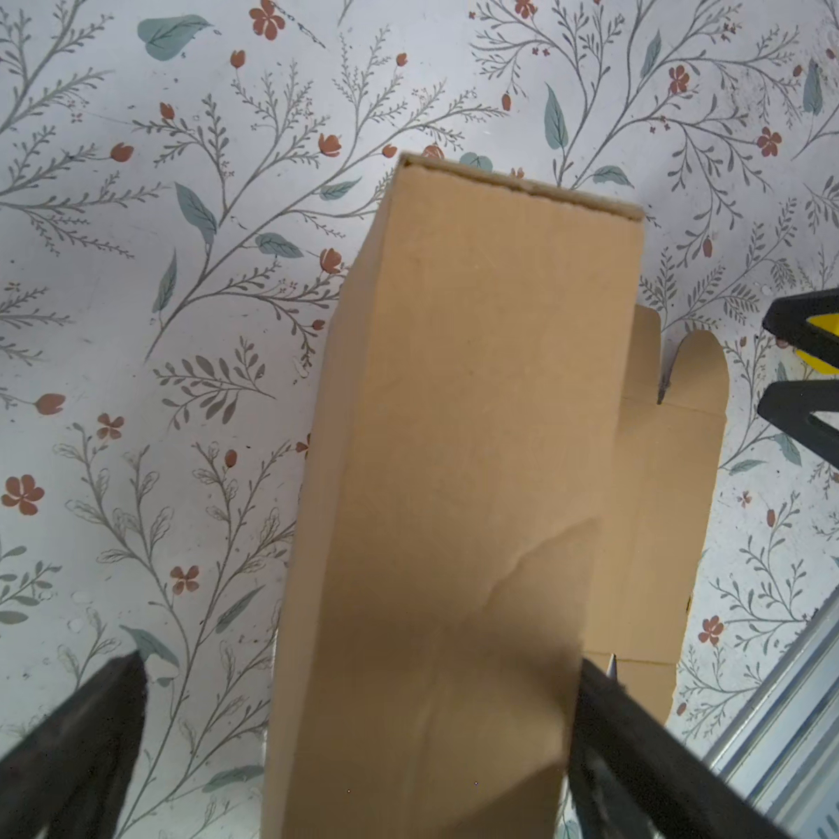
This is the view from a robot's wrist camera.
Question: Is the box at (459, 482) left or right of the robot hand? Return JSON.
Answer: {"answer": "right"}

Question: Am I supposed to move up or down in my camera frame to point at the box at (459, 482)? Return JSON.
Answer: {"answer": "up"}

